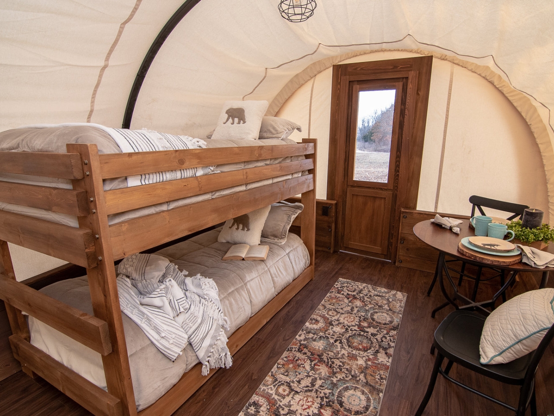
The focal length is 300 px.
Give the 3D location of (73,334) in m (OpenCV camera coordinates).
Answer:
(-0.91, 0.57, 1.41)

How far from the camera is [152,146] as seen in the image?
54.0 inches

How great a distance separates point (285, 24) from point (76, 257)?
2310 millimetres

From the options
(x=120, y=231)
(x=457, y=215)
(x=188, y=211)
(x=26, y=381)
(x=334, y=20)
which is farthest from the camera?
(x=457, y=215)

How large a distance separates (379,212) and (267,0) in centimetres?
235

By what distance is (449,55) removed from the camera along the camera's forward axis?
2849 millimetres

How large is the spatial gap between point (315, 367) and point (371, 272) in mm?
1582

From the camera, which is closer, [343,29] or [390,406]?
[390,406]

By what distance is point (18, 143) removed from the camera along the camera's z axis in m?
1.38

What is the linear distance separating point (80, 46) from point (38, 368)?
6.19 feet

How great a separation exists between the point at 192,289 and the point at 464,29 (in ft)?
8.55

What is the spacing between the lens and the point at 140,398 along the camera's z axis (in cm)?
145

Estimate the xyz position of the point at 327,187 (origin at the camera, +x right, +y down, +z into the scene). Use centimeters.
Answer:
(63, -25, 372)

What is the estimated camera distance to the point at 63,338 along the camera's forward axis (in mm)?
1640

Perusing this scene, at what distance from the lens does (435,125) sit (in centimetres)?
305

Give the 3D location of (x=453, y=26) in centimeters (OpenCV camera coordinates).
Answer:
(129, -133, 218)

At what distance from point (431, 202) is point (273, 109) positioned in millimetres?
2174

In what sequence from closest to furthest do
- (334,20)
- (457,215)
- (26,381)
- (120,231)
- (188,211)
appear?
1. (120,231)
2. (188,211)
3. (26,381)
4. (334,20)
5. (457,215)

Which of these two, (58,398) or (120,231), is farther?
(58,398)

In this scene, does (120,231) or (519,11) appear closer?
(120,231)

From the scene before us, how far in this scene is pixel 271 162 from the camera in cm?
224

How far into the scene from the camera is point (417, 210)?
126 inches

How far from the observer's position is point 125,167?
4.00 ft
